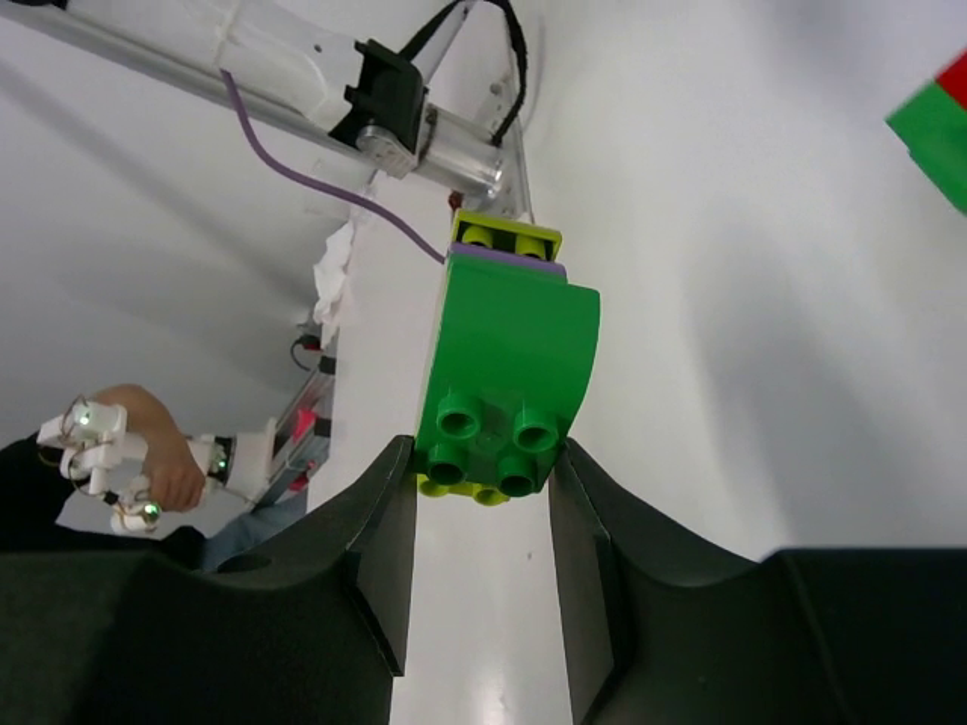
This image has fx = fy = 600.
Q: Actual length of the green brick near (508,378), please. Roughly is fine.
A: 2in
